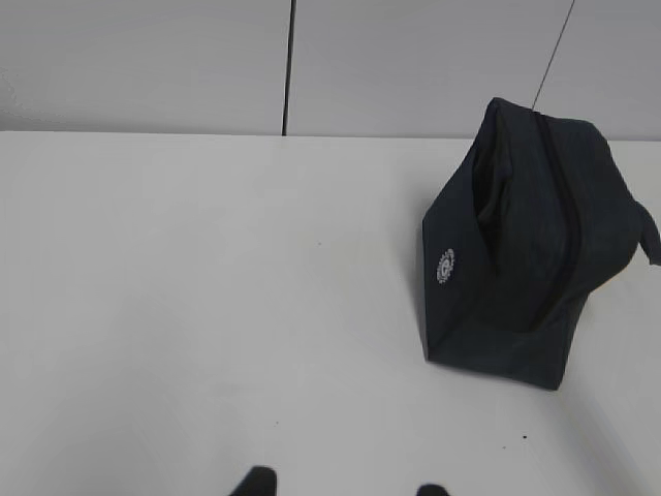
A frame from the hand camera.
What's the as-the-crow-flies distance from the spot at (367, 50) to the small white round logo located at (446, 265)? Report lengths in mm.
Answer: Measured point to point, the spot at (367, 50) and the small white round logo located at (446, 265) are 373 millimetres apart.
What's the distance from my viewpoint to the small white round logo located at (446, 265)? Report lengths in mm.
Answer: Looking through the camera, the small white round logo located at (446, 265) is about 521 millimetres away.
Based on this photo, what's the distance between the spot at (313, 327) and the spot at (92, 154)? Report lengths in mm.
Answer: The distance separating the spot at (313, 327) and the spot at (92, 154) is roughly 431 millimetres.
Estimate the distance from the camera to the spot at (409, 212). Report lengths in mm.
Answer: The distance between the lens and the spot at (409, 212) is 699 millimetres.
